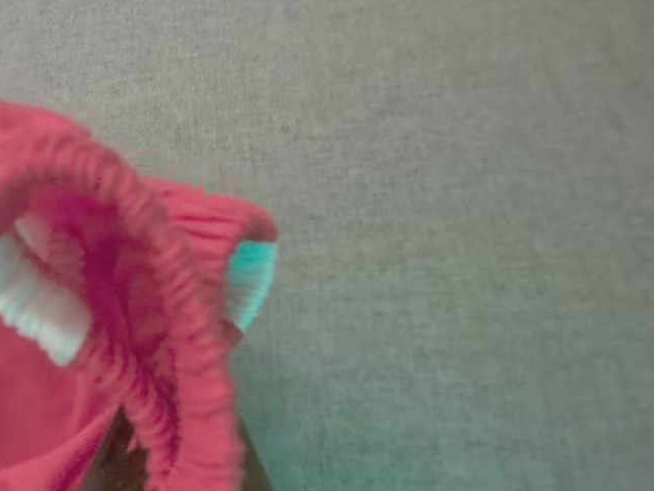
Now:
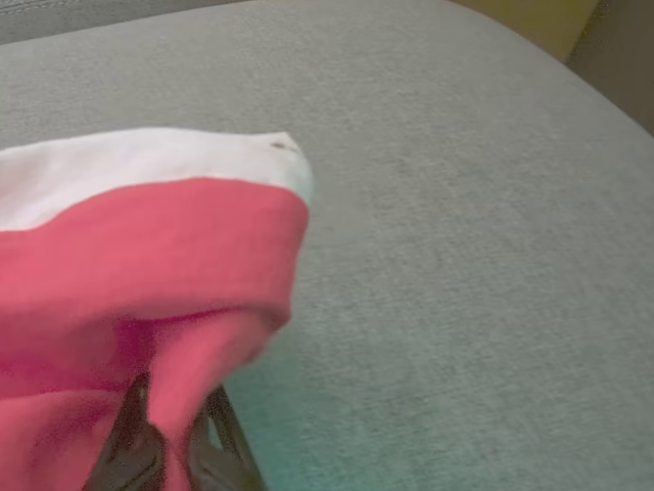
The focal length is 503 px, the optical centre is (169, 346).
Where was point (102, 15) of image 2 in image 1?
out of view
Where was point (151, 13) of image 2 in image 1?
out of view
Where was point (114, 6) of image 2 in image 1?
out of view
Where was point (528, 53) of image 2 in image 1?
out of view
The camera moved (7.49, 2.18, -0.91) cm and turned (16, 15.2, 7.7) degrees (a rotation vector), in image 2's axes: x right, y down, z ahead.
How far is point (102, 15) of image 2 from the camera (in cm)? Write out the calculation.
In image 1: out of view, so can't triangulate
Depth by eye ≈ 41.3 cm
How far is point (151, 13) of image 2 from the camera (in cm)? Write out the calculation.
In image 1: out of view, so can't triangulate
Depth by eye ≈ 42.1 cm
